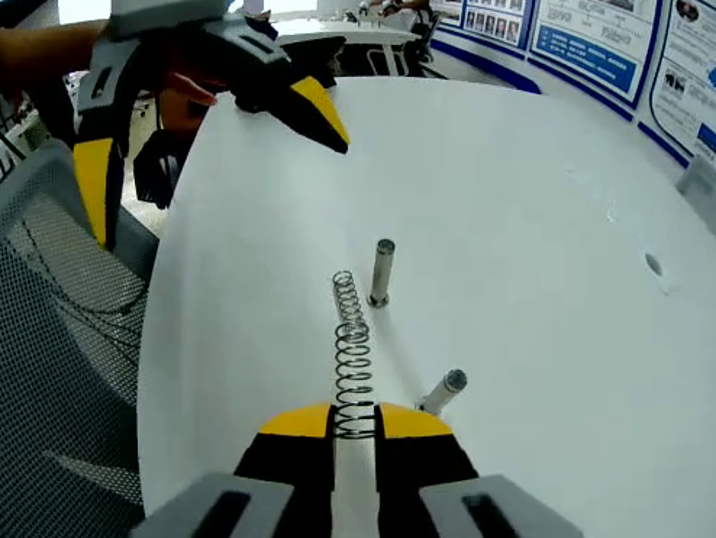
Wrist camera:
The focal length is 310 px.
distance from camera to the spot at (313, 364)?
About 19.7 cm.
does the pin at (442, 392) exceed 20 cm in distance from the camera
Nope.
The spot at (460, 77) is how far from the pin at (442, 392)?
About 391.8 cm.
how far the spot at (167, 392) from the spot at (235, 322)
About 7.5 cm.
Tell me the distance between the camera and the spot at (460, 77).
About 302.6 cm.
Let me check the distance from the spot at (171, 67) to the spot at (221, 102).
About 47.5 cm.
